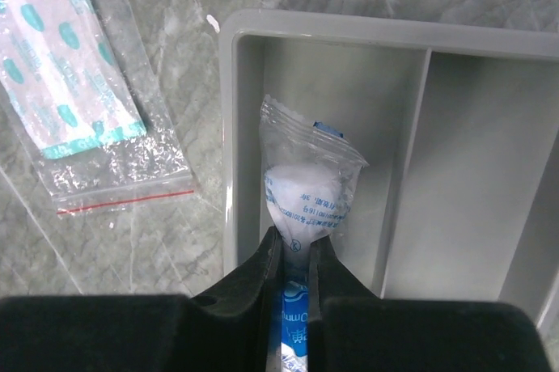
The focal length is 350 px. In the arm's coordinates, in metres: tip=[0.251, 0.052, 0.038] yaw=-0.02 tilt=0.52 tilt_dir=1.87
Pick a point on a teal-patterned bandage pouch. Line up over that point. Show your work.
Teal-patterned bandage pouch: pixel (53, 73)
Going straight down, the gripper lands at: (315, 205)
Offset right in the picture: about -0.127 m
Offset up in the picture: about 0.064 m
Picture right, in the arm's axes = (cos(yaw), sin(yaw)) = (cos(-0.02), sin(-0.02)) = (1.000, -0.020)
Picture up, in the arm's axes = (-sin(yaw), cos(yaw)) = (0.020, 1.000)
Move = offset right * picture right + offset up * picture up = -0.127 * (1.000, -0.020) + 0.064 * (0.020, 1.000) = (-0.126, 0.067) m
Target = tip + move = (0.251, 0.052) + (-0.126, 0.067) = (0.125, 0.119) m
Distance to move = sqrt((-0.126)^2 + 0.067^2) = 0.143 m
Lined up before the move (within 0.02 m)? 0.143 >= 0.02, so no
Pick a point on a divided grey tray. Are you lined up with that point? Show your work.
Divided grey tray: pixel (483, 162)
Going straight down, the gripper lands at: (315, 205)
Offset right in the picture: about 0.077 m
Offset up in the picture: about 0.027 m
Picture right, in the arm's axes = (cos(yaw), sin(yaw)) = (cos(-0.02), sin(-0.02)) = (1.000, -0.020)
Picture up, in the arm's axes = (-sin(yaw), cos(yaw)) = (0.020, 1.000)
Move = offset right * picture right + offset up * picture up = 0.077 * (1.000, -0.020) + 0.027 * (0.020, 1.000) = (0.078, 0.025) m
Target = tip + move = (0.251, 0.052) + (0.078, 0.025) = (0.329, 0.077) m
Distance to move = sqrt(0.078^2 + 0.025^2) = 0.082 m
Lined up (within 0.02 m)? 0.082 >= 0.02, so no
